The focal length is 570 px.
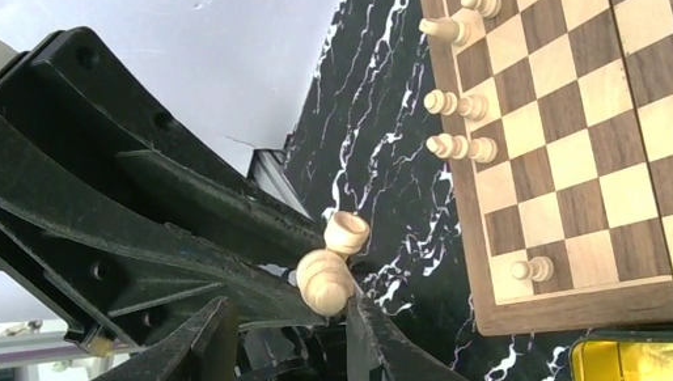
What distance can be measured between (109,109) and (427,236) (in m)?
0.345

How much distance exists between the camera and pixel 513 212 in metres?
0.385

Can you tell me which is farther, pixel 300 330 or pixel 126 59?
pixel 126 59

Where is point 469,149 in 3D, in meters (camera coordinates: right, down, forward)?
(0.091, -0.027, 0.396)

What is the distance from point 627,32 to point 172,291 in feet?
0.929

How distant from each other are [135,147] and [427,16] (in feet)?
1.084

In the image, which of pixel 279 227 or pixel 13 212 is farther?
pixel 279 227

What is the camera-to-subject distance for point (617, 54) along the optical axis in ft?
1.083

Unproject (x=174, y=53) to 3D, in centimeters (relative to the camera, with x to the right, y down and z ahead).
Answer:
(-17.9, -15.1, 63.5)

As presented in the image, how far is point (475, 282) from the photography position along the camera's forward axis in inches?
16.18

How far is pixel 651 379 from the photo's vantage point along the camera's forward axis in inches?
12.70

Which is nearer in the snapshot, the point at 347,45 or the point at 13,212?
the point at 13,212

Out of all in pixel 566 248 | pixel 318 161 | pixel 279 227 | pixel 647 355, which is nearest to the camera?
pixel 279 227

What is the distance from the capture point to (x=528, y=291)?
37.2 cm

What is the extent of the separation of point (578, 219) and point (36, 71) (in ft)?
0.972

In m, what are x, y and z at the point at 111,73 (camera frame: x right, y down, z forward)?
(-0.077, -0.039, 0.194)

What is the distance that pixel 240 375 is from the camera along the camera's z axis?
453mm

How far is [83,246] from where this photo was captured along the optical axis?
19.0 centimetres

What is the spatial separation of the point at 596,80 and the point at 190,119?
48.0cm

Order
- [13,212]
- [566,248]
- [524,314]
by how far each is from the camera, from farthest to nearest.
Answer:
[524,314]
[566,248]
[13,212]

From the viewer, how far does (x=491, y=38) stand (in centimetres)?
40.9

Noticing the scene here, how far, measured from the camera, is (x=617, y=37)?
33.1 cm

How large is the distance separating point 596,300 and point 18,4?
551 mm
